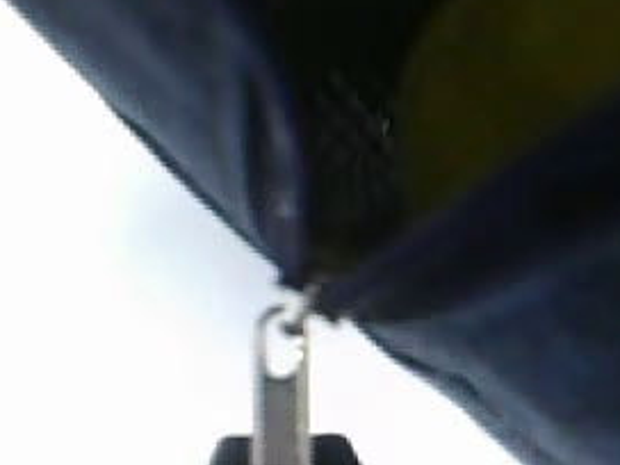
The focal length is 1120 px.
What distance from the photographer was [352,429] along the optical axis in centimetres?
22.5

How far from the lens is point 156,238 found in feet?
0.808

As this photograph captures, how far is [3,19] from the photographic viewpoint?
275 mm

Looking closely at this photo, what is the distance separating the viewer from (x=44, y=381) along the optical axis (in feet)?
0.788

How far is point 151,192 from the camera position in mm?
250

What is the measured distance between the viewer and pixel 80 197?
0.253 meters

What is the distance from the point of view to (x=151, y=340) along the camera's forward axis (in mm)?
239

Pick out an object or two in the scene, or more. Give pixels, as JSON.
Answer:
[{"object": "lemon", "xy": [559, 55]}]

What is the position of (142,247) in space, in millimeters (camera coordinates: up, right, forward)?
(-3, -37, 246)

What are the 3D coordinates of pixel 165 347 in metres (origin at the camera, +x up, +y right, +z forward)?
(-0.025, -0.031, 0.238)

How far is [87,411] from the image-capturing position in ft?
0.775
